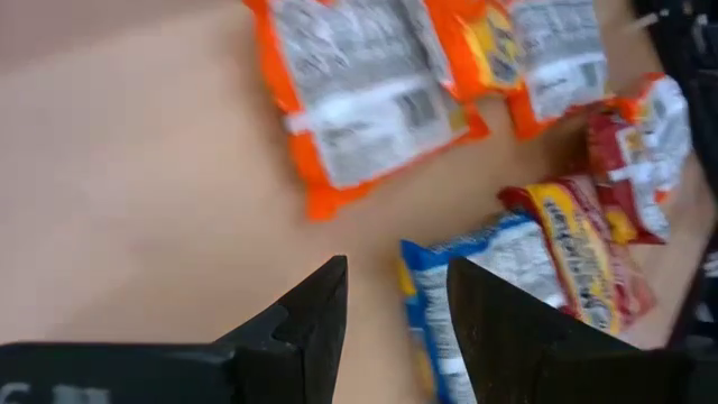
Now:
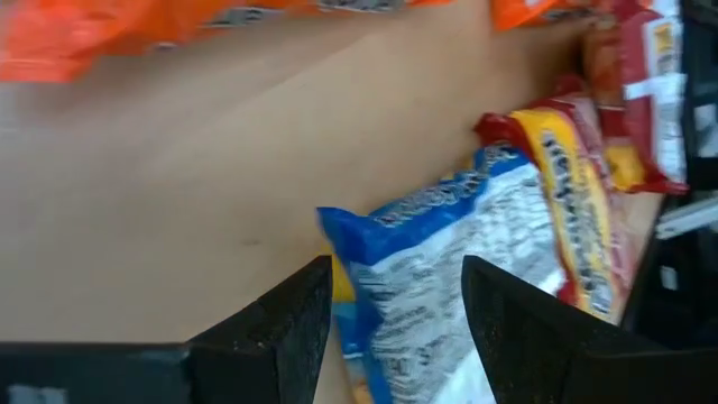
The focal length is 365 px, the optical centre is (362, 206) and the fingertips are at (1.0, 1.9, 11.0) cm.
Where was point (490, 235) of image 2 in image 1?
[502, 264]
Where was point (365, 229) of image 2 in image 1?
[423, 252]
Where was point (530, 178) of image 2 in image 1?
[533, 231]
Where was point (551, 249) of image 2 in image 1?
[552, 278]
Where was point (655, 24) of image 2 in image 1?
[625, 131]
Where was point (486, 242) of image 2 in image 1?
[498, 269]
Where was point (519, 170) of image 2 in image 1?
[524, 224]
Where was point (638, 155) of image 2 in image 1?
[629, 218]
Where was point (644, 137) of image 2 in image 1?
[629, 205]
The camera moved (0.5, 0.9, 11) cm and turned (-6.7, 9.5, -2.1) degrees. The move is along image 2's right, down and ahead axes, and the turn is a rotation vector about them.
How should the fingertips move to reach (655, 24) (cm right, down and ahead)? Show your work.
Same point in image 1: (625, 131)
Lens distortion: small
Corrected for the turn = (625, 131) rotated by (6.7, -9.5, 2.1) degrees = (551, 103)
Disparity in x = 551 - 655 = -104 px
Pixels from centre = 551 - 362 = 189 px
Depth = (focal length · move right - pixels from centre · move ahead) / disparity = (365 · 0.5 - 189 · 11) / (-104) = (182.5 - 2079) / (-104) = -1896.5 / (-104) = 18.2 cm
Right of the camera ≈ 14.8 cm
Down from the camera ≈ -9.2 cm
From the fingertips = (right, down, depth) - fingertips = (14.8, -9.2, 18.2) - (1.0, 1.9, 11.0) = (13.8, -11.1, 7.2) cm
Is that point where the fingertips would close? no
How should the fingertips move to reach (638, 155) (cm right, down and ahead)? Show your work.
Same point in image 1: (629, 218)
Lens distortion: small
Corrected for the turn = (629, 218) rotated by (6.7, -9.5, 2.1) degrees = (546, 184)
Disparity in x = 546 - 638 = -92 px
Pixels from centre = 546 - 362 = 184 px
Depth = (focal length · move right - pixels from centre · move ahead) / disparity = (365 · 0.5 - 184 · 11) / (-92) = (182.5 - 2024) / (-92) = -1841.5 / (-92) = 20.0 cm
Right of the camera ≈ 15.4 cm
Down from the camera ≈ -2.8 cm
From the fingertips = (right, down, depth) - fingertips = (15.4, -2.8, 20.0) - (1.0, 1.9, 11.0) = (14.4, -4.7, 9.0) cm
Is that point where the fingertips would close? no
